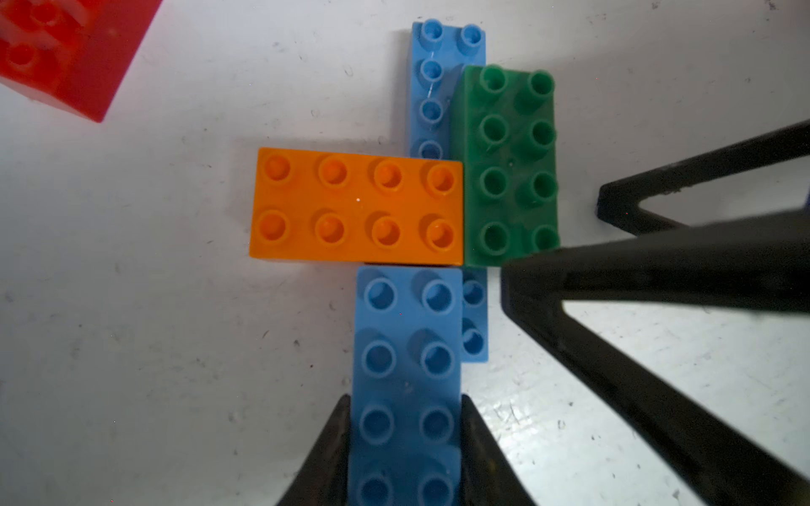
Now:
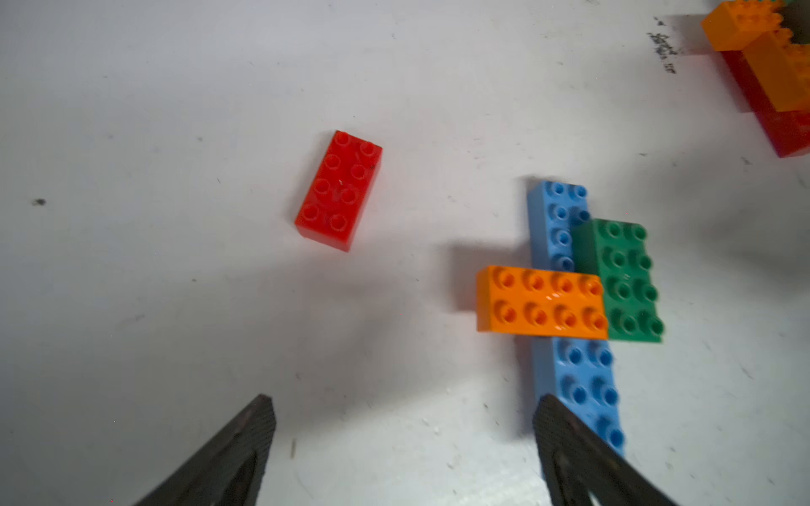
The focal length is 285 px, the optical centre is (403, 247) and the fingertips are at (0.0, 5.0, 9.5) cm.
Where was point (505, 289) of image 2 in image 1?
[272, 184]
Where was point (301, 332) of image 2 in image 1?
[15, 238]
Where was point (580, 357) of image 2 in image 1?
[392, 297]
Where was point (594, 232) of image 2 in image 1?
[465, 89]
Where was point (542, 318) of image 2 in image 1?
[337, 232]
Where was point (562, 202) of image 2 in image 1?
[439, 54]
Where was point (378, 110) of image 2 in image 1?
out of view
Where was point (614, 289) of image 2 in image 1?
[479, 181]
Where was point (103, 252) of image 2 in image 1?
out of view
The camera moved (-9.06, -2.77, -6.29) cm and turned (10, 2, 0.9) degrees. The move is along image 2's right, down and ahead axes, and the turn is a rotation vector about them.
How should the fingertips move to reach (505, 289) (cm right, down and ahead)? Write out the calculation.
In image 1: (272, 184)
Lens distortion: small
Without the rotation = (272, 184) rotated by (-10, -2, -0.9) degrees = (262, 236)
Disparity in x = 262 - 505 = -243 px
Pixels from centre = 262 - 403 = -141 px
Depth = (focal length · move right - pixels from centre · move ahead) / disparity = (285 · (-9.06) - (-141) · (-6.29)) / (-243) = (-2582.1 - 886.89) / (-243) = -3468.99 / (-243) = 14.3 cm
Right of the camera = (x - centre x) · depth / focal length = (505 - 403) · 14.3 / 285 = 5.1 cm
Down from the camera = (y - centre y) · depth / focal length = (289 - 247) · 14.3 / 285 = 2.1 cm
From the fingertips = (right, down, depth) - fingertips = (5.1, 2.1, 14.3) - (0.0, 5.0, 9.5) = (5.1, -2.9, 4.8) cm
Between the fingers? no
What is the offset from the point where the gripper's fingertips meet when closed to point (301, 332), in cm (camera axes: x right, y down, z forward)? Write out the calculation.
In image 1: (15, 238)
Lens distortion: small
Without the rotation = (15, 238) rotated by (-10, -2, -0.9) degrees = (-20, 295)
Disparity in x = -20 - 301 = -321 px
Pixels from centre = -20 - 403 = -423 px
Depth = (focal length · move right - pixels from centre · move ahead) / disparity = (285 · (-9.06) - (-423) · (-6.29)) / (-321) = (-2582.1 - 2660.67) / (-321) = -5242.77 / (-321) = 16.3 cm
Right of the camera ≈ -5.8 cm
Down from the camera ≈ 4.6 cm
From the fingertips = (right, down, depth) - fingertips = (-5.8, 4.6, 16.3) - (0.0, 5.0, 9.5) = (-5.8, -0.4, 6.8) cm
Between the fingers? no
